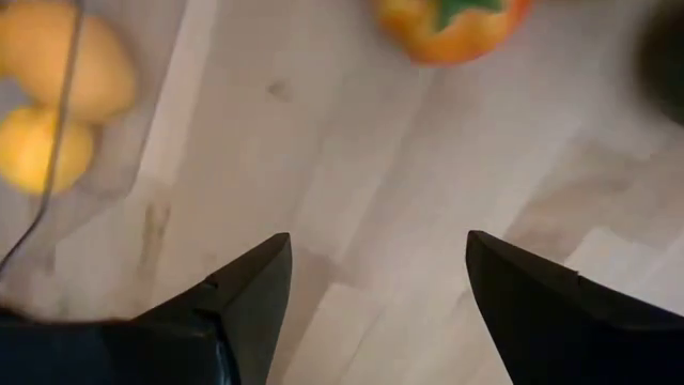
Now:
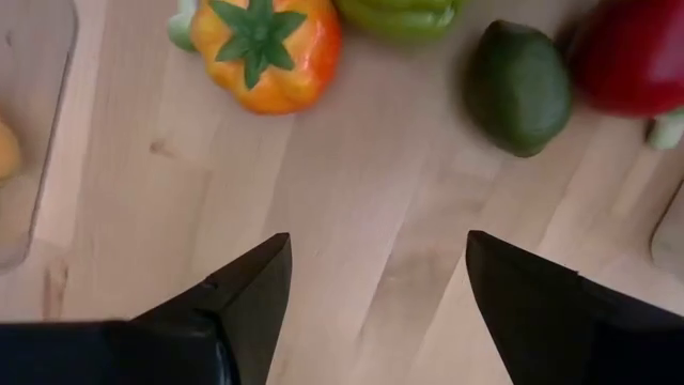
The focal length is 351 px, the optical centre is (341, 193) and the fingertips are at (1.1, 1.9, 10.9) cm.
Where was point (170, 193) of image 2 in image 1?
[284, 139]
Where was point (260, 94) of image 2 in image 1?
[443, 39]
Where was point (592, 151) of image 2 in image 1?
out of view
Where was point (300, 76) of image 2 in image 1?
[499, 21]
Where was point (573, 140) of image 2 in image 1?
out of view
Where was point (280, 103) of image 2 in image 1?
[458, 50]
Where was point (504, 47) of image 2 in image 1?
out of view
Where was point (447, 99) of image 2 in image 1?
[620, 64]
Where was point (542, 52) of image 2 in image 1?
out of view
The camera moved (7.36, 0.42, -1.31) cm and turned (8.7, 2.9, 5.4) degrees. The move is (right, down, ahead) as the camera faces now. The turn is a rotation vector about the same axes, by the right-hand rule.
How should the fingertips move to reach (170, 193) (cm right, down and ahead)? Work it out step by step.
Same point in image 1: (284, 139)
Lens distortion: small
Without the rotation = (284, 139) rotated by (-8.7, -2.9, -5.4) degrees = (264, 199)
Shift in x = 264 - 170 = 94 px
Pixels from centre = 264 - 341 = -77 px
Depth = (focal length × move right - pixels from centre × move ahead) / shift = (351 × 7.36 - (-77) × (-1.31)) / 94 = (2583.36 - 100.87) / 94 = 2482.49 / 94 = 26.4 cm
Right of the camera = (x - centre x) × depth / focal length = (170 - 341) × 26.4 / 351 = -12.9 cm
Down from the camera = (y - centre y) × depth / focal length = (193 - 193) × 26.4 / 351 = 0.0 cm
Offset = (right, down, depth) - fingertips = (-12.9, 0.0, 26.4) - (1.1, 1.9, 10.9) = (-14.0, -1.9, 15.5) cm
Between the fingers? no
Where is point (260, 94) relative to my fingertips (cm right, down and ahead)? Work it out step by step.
Same point in image 1: (443, 39)
Lens distortion: small
Without the rotation = (443, 39) rotated by (-8.7, -2.9, -5.4) degrees = (408, 93)
Shift in x = 408 - 260 = 148 px
Pixels from centre = 408 - 341 = 67 px
Depth = (focal length × move right - pixels from centre × move ahead) / shift = (351 × 7.36 - 67 × (-1.31)) / 148 = (2583.36 - (-87.77)) / 148 = 2671.13 / 148 = 18.0 cm
Right of the camera = (x - centre x) × depth / focal length = (260 - 341) × 18.0 / 351 = -4.2 cm
Down from the camera = (y - centre y) × depth / focal length = (94 - 193) × 18.0 / 351 = -5.1 cm
Offset = (right, down, depth) - fingertips = (-4.2, -5.1, 18.0) - (1.1, 1.9, 10.9) = (-5.3, -7.0, 7.1) cm
Between the fingers? no
